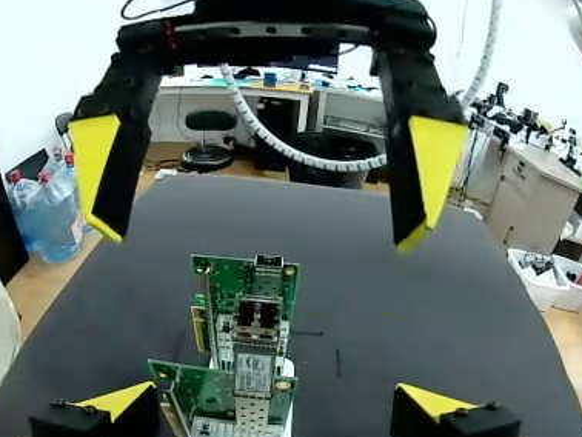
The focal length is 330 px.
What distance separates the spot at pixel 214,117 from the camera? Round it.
197 centimeters, roughly.

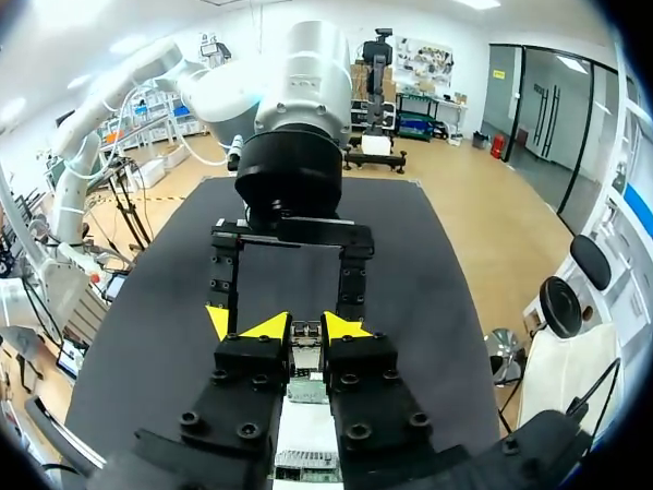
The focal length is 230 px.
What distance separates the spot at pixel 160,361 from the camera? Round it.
25 centimeters, roughly.

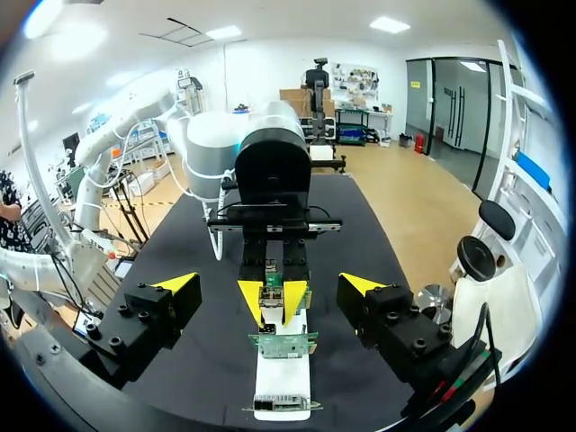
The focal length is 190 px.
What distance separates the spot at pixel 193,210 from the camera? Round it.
60 centimeters, roughly.

